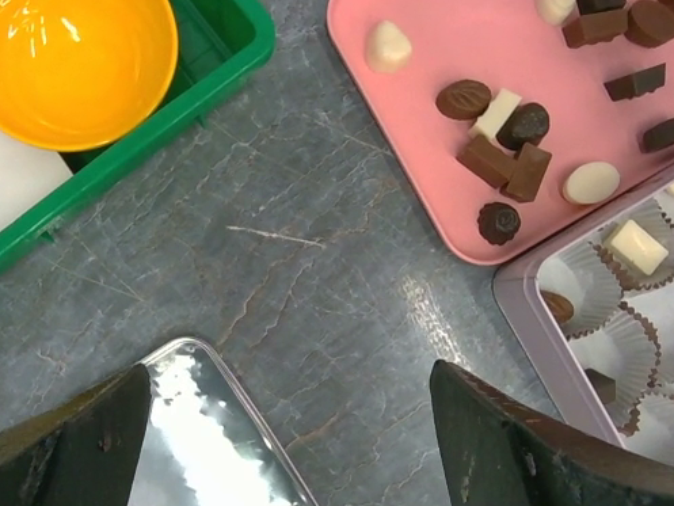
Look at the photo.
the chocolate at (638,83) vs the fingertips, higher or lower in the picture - higher
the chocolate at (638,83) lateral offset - 23.3 cm right
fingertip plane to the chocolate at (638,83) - 26.0 cm
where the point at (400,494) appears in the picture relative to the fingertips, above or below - below
